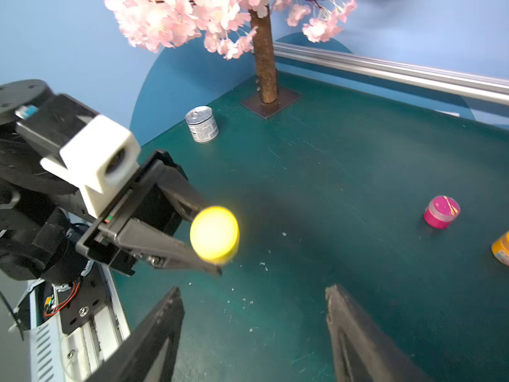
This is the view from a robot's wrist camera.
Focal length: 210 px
Query: Which is closer to the end-of-arm tool, the pink jar or the yellow lid at (215,231)?
Result: The yellow lid
